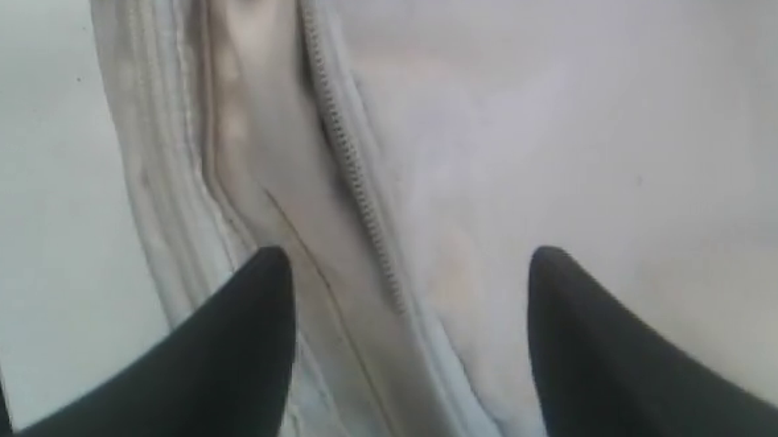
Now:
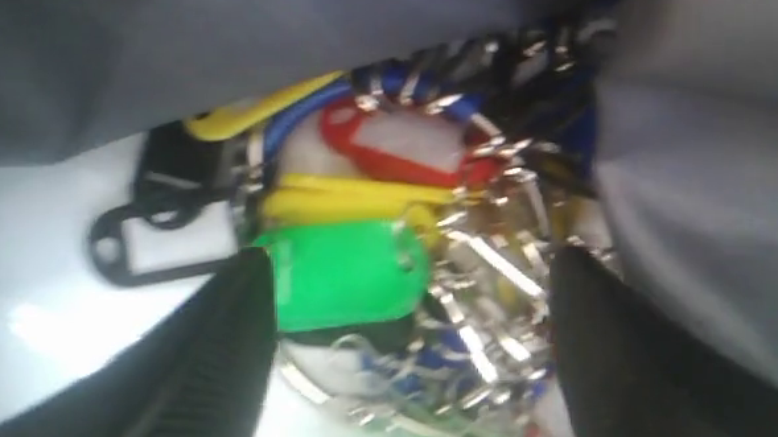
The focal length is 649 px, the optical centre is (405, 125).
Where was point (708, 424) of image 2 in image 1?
on the gripper
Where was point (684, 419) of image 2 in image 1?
on the gripper
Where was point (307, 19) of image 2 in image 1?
out of view
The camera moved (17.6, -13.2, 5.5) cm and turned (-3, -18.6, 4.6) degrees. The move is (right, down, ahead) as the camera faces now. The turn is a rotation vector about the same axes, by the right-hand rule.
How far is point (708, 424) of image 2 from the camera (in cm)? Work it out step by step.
Same point in image 1: it moves with the camera, so can't triangulate
Depth ~ 6.6 cm
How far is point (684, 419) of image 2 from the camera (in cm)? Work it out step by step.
Same point in image 1: it moves with the camera, so can't triangulate
Depth ~ 7.1 cm
